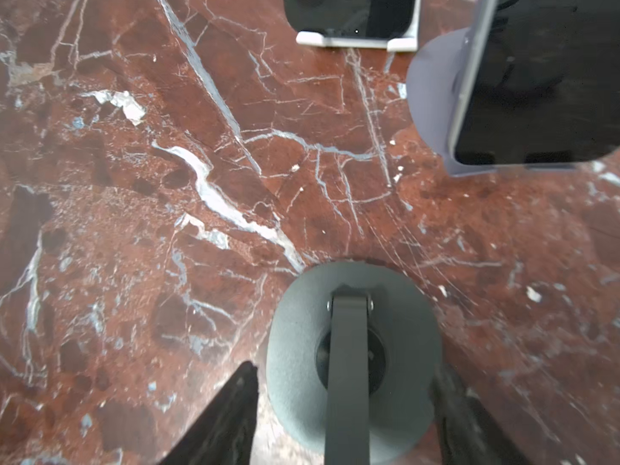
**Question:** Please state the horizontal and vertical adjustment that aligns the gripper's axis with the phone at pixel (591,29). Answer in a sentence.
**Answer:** It's 77 millimetres right and 94 millimetres up.

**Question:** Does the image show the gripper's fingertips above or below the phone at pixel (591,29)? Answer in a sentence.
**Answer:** The gripper's fingertips appear below the phone at pixel (591,29) in the image.

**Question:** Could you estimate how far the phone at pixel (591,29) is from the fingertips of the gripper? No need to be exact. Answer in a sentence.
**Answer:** It's 127 millimetres.

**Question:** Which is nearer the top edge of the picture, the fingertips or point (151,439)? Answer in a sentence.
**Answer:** The fingertips are closer to the top edge than point (151,439).

